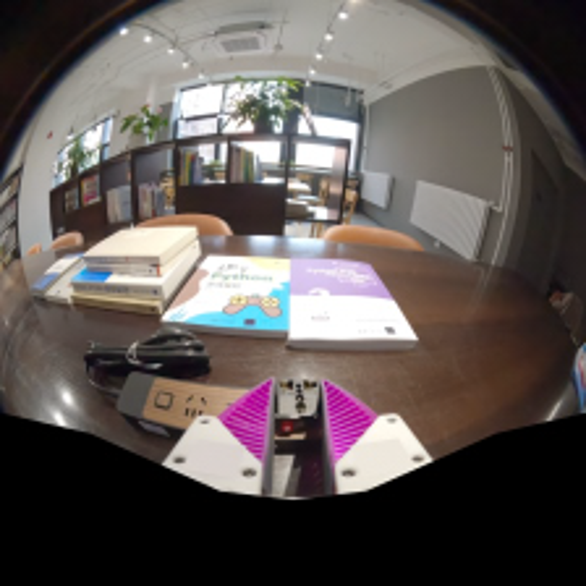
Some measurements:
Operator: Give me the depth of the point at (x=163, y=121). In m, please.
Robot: 1.285 metres
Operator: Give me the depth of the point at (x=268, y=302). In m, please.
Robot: 0.367 metres
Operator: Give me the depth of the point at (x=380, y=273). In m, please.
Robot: 0.533 metres
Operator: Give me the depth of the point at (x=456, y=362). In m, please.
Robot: 0.283 metres
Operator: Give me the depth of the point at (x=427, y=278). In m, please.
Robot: 0.541 metres
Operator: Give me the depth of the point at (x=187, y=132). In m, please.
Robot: 4.689 metres
